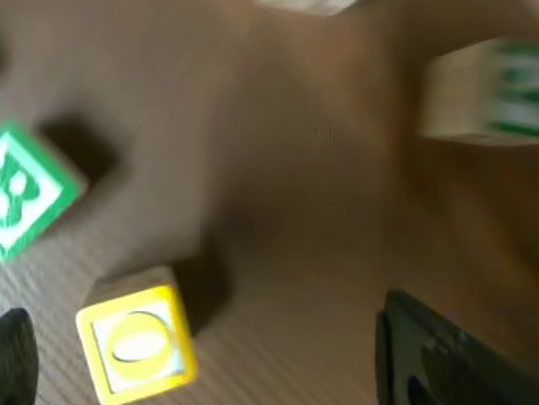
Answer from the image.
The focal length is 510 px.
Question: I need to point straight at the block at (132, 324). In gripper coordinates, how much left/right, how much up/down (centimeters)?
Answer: 1.8 to the left, then 3.3 down

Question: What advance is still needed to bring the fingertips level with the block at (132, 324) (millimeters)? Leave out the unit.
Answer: 41

